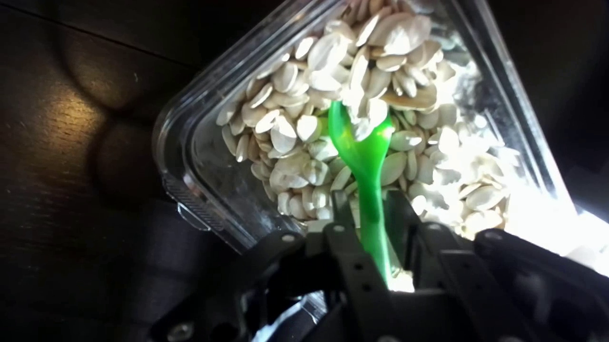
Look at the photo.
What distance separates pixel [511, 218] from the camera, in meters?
That's 0.195 meters.
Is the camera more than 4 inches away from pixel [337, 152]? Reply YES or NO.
YES
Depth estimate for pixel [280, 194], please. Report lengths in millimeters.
Its depth is about 185 millimeters.
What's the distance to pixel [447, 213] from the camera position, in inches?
7.4 inches or so.
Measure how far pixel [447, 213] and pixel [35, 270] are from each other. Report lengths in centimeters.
I'd say 25.8 centimeters.
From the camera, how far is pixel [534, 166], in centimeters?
The depth is 16.9 centimeters.
